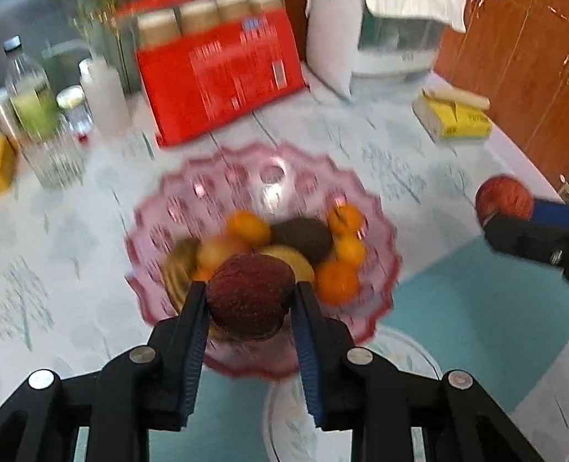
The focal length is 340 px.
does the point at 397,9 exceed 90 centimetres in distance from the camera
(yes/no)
No.

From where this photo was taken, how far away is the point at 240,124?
That's 53.1 centimetres.

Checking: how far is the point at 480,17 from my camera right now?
About 149.3 centimetres from the camera.

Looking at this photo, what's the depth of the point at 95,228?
About 39.0 centimetres.

